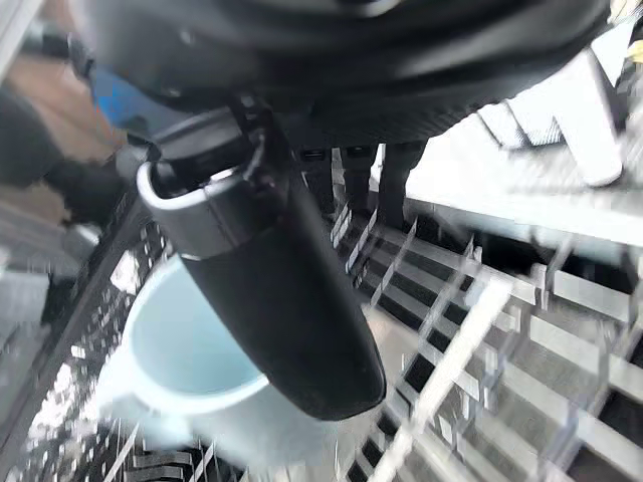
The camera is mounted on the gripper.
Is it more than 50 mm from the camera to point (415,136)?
yes
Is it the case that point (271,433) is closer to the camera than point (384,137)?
no
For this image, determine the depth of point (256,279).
approx. 61 mm
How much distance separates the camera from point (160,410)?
approx. 123 mm
